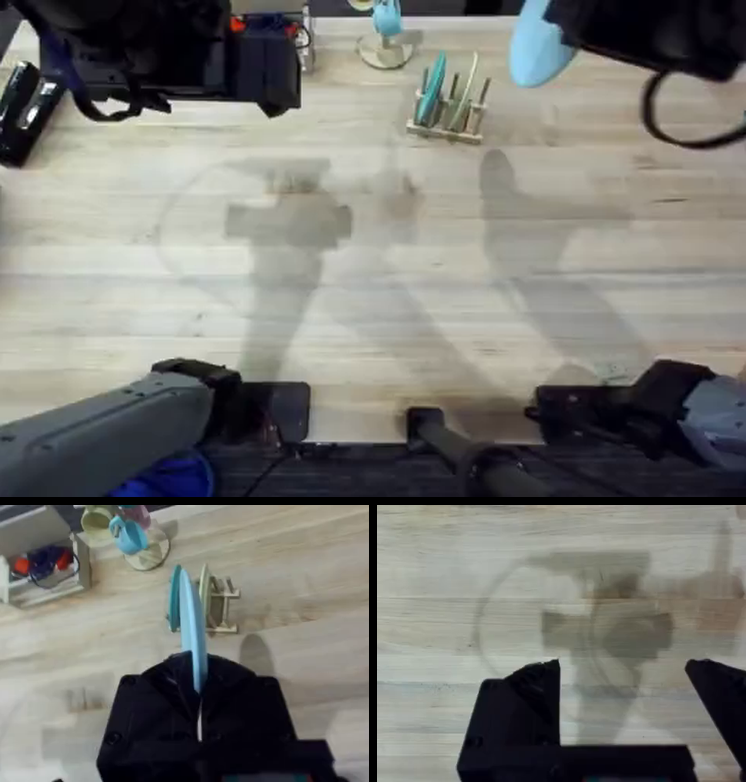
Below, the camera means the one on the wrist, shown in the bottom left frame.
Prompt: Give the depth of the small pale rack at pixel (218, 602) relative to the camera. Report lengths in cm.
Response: Approximately 52.3 cm.

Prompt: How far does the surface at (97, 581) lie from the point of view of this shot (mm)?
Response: Estimated at 621 mm.

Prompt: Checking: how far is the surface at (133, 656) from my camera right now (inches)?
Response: 21.8 in from the camera.

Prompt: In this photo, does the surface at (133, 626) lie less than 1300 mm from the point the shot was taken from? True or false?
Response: true

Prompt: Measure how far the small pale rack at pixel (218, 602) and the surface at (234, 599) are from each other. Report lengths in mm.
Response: roughly 32 mm

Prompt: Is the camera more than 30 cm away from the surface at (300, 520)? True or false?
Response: true

